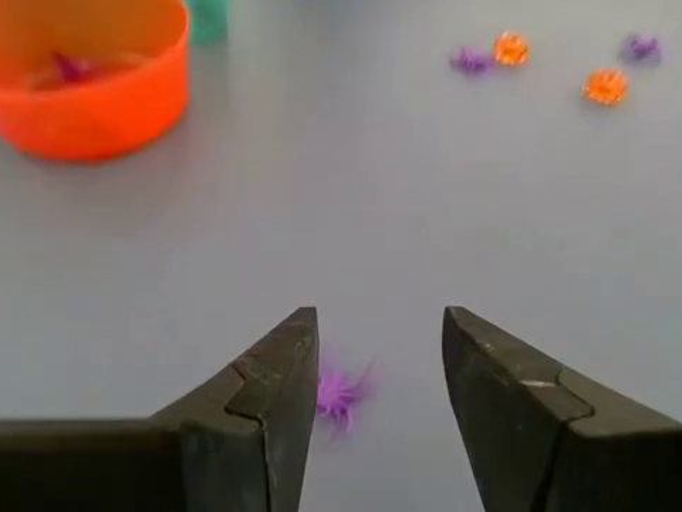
Figure out whether the orange pumpkin bead seen at (605, 84) or the purple spider seen at (341, 393) is nearer the camera. Tell me briefly. The purple spider is closer.
